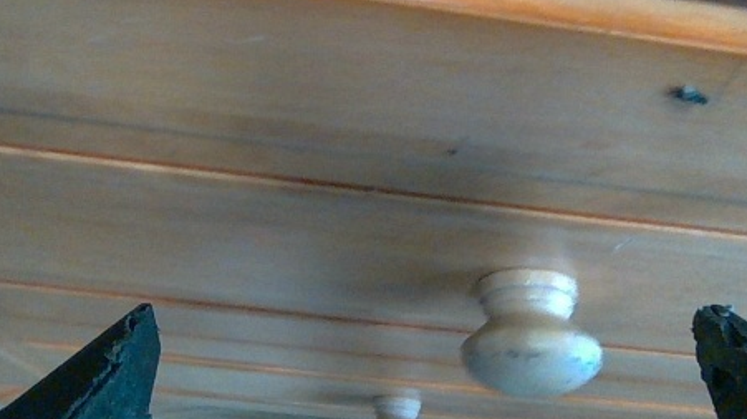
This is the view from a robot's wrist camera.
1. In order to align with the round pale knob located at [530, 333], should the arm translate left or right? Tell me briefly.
Going by the photo, right.
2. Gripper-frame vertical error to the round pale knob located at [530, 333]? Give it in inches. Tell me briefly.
0.4 inches down in the wrist view.
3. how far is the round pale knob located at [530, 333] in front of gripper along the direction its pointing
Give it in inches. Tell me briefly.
Still 0.3 inches.
